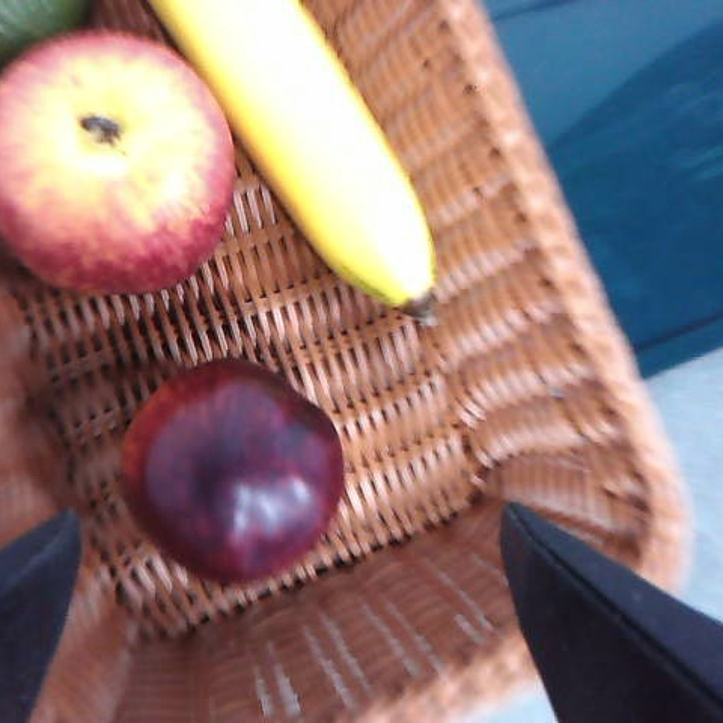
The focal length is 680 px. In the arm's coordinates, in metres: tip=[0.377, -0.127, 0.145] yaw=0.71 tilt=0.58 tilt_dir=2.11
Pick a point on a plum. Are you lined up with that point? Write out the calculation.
Plum: pixel (232, 469)
Where the gripper would land: (275, 522)
Offset right in the image ≈ -0.011 m
Offset up in the image ≈ 0.013 m
Image right, in the arm's axes = (cos(yaw), sin(yaw)) = (cos(0.71), sin(0.71)) = (0.758, 0.652)
Image up, in the arm's axes = (-sin(yaw), cos(yaw)) = (-0.652, 0.758)
Move = offset right · image right + offset up · image up = -0.011 · (0.758, 0.652) + 0.013 · (-0.652, 0.758) = (-0.017, 0.003) m
Target = tip + move = (0.377, -0.127) + (-0.017, 0.003) = (0.360, -0.124) m
Distance to move = √((-0.017)² + 0.003²) = 0.017 m
Lined up (within 0.02 m)? 0.017 < 0.02, so yes
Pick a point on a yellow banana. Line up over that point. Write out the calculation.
Yellow banana: pixel (305, 136)
Where the gripper would land: (275, 522)
Offset right in the image ≈ 0.010 m
Offset up in the image ≈ 0.114 m
Image right, in the arm's axes = (cos(yaw), sin(yaw)) = (cos(0.71), sin(0.71)) = (0.758, 0.652)
Image up, in the arm's axes = (-sin(yaw), cos(yaw)) = (-0.652, 0.758)
Move = offset right · image right + offset up · image up = 0.010 · (0.758, 0.652) + 0.114 · (-0.652, 0.758) = (-0.067, 0.093) m
Target = tip + move = (0.377, -0.127) + (-0.067, 0.093) = (0.310, -0.034) m
Distance to move = √((-0.067)² + 0.093²) = 0.115 m
Lined up before moving (within 0.02 m)? 0.115 ≥ 0.02, so no
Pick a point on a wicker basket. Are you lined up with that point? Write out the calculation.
Wicker basket: pixel (508, 422)
Where the gripper would land: (275, 522)
Offset right in the image ≈ 0.081 m
Offset up in the image ≈ 0.031 m
Image right, in the arm's axes = (cos(yaw), sin(yaw)) = (cos(0.71), sin(0.71)) = (0.758, 0.652)
Image up, in the arm's axes = (-sin(yaw), cos(yaw)) = (-0.652, 0.758)
Move = offset right · image right + offset up · image up = 0.081 · (0.758, 0.652) + 0.031 · (-0.652, 0.758) = (0.041, 0.076) m
Target = tip + move = (0.377, -0.127) + (0.041, 0.076) = (0.418, -0.051) m
Distance to move = √(0.041² + 0.076²) = 0.086 m
Lined up (within 0.02 m)? 0.086 ≥ 0.02, so no
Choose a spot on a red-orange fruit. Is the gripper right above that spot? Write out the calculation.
Red-orange fruit: pixel (103, 160)
Where the gripper would land: (275, 522)
Offset right in the image ≈ -0.045 m
Offset up in the image ≈ 0.089 m
Image right, in the arm's axes = (cos(yaw), sin(yaw)) = (cos(0.71), sin(0.71)) = (0.758, 0.652)
Image up, in the arm's axes = (-sin(yaw), cos(yaw)) = (-0.652, 0.758)
Move = offset right · image right + offset up · image up = -0.045 · (0.758, 0.652) + 0.089 · (-0.652, 0.758) = (-0.092, 0.038) m
Target = tip + move = (0.377, -0.127) + (-0.092, 0.038) = (0.285, -0.089) m
Distance to move = √((-0.092)² + 0.038²) = 0.100 m
Lined up (within 0.02 m)? 0.100 ≥ 0.02, so no
